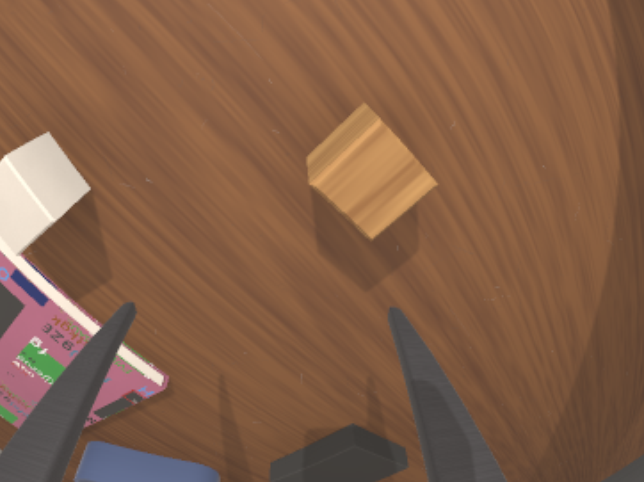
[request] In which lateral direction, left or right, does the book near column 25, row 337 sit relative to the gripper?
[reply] left
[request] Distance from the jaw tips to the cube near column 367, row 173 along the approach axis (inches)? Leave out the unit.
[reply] 1.3
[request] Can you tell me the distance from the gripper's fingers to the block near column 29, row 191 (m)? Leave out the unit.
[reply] 0.102
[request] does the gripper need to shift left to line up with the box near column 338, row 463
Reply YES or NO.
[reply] NO.
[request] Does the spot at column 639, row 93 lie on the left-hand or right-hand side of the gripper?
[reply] right
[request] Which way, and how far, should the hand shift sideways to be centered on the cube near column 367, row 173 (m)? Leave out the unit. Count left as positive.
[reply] -0.034
